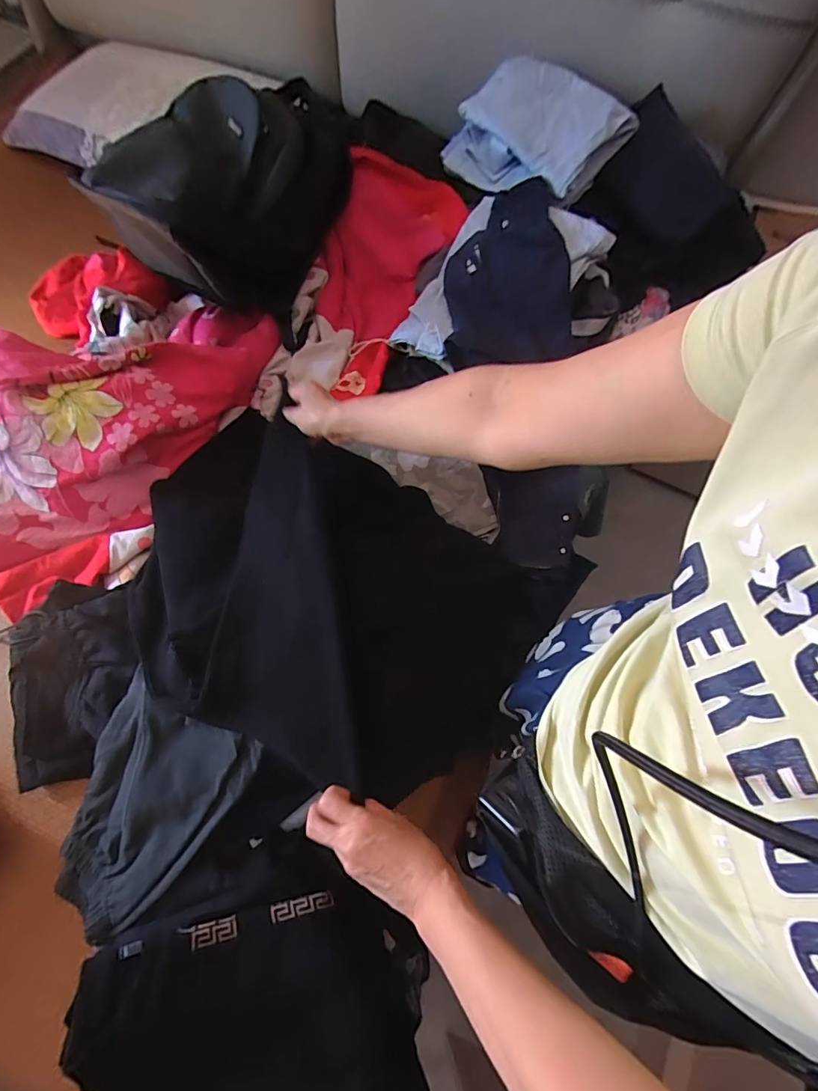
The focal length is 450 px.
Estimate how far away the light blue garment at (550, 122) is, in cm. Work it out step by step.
Edges: (464, 100), (596, 176)
Actual span ~ 27.9 cm
Apparent span = sqrt((596 - 464)**2 + (176 - 100)**2) = 152 px
Depth = focal length * actual span / apparent span = 450 * 27.9 / 152 = 82.6 cm
